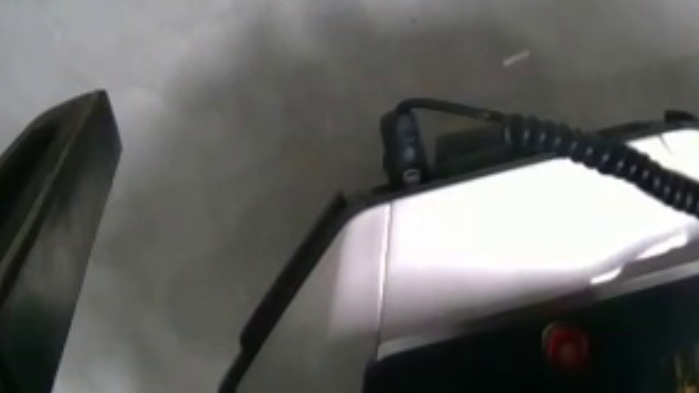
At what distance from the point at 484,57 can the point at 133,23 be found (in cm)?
31.1

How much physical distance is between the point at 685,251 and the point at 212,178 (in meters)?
0.402

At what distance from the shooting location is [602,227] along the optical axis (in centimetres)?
50.9

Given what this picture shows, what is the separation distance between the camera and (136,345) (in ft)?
2.462

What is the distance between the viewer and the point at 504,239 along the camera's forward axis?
50.7 cm

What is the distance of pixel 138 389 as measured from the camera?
75.9cm

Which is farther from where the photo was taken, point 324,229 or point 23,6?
point 23,6

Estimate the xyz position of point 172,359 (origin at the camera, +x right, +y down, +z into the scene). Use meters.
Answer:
(-0.165, 0.151, 0.756)

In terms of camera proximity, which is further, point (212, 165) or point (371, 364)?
point (212, 165)

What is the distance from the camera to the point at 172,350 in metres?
0.754

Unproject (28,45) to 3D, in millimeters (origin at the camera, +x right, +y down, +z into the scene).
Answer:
(-277, -131, 686)

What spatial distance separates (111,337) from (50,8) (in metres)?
0.301

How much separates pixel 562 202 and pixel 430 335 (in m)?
0.119

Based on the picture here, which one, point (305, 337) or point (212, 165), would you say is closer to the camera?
point (305, 337)

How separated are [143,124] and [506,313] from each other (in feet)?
1.203

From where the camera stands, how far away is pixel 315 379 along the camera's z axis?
0.511 metres

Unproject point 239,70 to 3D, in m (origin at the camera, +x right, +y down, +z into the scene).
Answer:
(-0.097, -0.112, 0.702)

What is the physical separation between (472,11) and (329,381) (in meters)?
0.364

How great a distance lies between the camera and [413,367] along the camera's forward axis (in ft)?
1.713

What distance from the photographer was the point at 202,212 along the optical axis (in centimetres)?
72.8

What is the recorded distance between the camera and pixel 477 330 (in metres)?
0.518
